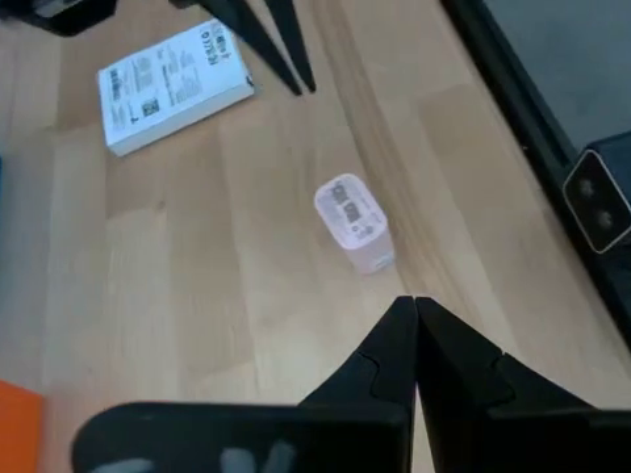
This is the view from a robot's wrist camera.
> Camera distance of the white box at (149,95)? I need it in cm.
32.6 centimetres.
